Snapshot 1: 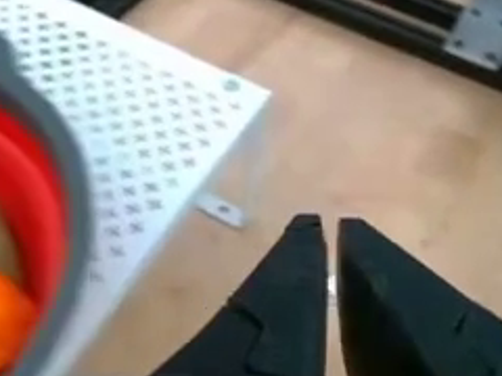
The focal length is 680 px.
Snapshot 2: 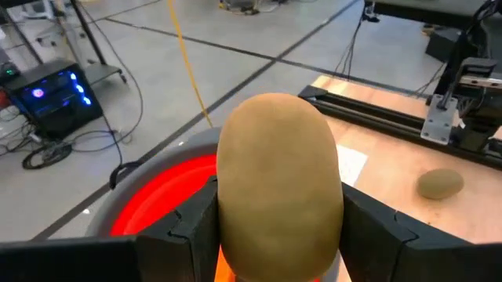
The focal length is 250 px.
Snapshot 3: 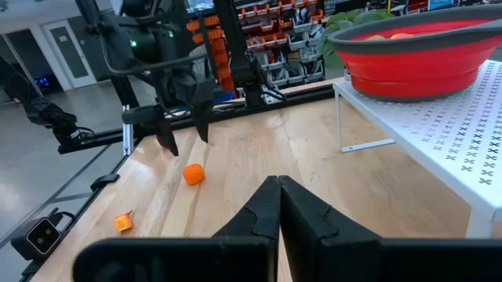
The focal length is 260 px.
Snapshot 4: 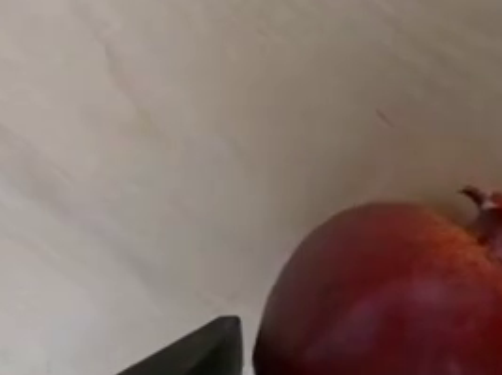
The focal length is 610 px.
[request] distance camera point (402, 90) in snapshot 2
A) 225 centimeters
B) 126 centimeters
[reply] A) 225 centimeters
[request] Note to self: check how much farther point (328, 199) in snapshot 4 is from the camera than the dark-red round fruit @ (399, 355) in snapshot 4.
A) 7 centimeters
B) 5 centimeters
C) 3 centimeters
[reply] C) 3 centimeters
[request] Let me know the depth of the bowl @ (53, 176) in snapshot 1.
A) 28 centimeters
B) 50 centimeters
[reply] A) 28 centimeters
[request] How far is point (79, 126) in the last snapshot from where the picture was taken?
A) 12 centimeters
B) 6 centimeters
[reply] A) 12 centimeters
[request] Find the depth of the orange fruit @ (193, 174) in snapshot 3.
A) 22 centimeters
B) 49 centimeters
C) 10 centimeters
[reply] B) 49 centimeters
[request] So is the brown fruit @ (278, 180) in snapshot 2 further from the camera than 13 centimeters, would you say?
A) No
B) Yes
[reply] A) No
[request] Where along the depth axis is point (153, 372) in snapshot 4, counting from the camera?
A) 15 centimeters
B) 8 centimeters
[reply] B) 8 centimeters
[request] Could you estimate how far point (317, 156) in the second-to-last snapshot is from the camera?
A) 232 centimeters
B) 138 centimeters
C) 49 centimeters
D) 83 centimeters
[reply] C) 49 centimeters
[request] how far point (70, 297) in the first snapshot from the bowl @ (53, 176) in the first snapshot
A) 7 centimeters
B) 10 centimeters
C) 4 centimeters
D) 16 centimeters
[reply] A) 7 centimeters
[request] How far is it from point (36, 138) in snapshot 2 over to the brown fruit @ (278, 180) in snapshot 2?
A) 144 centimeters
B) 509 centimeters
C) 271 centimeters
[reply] C) 271 centimeters
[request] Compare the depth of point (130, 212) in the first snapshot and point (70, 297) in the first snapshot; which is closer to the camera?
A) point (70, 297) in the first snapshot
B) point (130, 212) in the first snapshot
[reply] A) point (70, 297) in the first snapshot
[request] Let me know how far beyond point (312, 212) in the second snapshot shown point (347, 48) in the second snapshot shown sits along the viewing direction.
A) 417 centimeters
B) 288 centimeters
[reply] B) 288 centimeters
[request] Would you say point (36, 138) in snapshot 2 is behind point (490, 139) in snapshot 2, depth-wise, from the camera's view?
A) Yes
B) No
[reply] A) Yes
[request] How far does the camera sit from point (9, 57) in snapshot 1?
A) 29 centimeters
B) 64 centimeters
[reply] A) 29 centimeters
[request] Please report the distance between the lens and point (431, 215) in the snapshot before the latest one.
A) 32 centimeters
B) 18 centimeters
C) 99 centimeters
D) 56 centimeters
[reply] A) 32 centimeters
